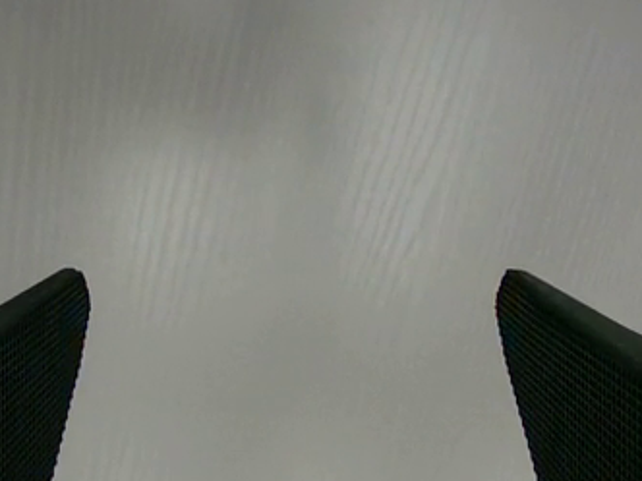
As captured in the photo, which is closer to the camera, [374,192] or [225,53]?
[225,53]

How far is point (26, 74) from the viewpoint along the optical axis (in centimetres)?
22.7

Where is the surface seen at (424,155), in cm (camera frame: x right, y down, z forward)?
(3.6, -3.0, 26.7)

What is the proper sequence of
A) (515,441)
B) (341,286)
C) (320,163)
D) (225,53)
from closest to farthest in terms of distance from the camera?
(225,53), (320,163), (341,286), (515,441)

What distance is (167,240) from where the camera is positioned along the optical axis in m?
0.26

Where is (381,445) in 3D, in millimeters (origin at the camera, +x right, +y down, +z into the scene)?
(24, 82, 311)

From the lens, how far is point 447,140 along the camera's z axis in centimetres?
26.7

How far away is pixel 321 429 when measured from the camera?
302mm

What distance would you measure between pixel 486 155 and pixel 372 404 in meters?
0.11

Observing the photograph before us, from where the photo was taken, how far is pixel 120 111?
238 millimetres

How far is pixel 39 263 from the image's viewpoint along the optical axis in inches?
9.87

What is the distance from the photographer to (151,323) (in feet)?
0.88

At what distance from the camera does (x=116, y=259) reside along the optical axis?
256 mm

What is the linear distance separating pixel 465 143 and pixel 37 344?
18.2 centimetres

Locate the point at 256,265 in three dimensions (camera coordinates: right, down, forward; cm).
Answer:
(-2.3, 0.9, 26.9)

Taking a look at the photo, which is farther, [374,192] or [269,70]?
[374,192]

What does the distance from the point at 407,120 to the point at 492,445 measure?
14.8 cm

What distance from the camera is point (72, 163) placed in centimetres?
24.1

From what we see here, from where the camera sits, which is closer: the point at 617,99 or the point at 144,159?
the point at 144,159

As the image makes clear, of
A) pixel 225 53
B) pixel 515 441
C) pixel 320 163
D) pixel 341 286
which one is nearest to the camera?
pixel 225 53

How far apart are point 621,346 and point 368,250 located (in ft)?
0.56

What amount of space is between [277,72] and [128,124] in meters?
0.05

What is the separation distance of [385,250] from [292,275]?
0.04 meters
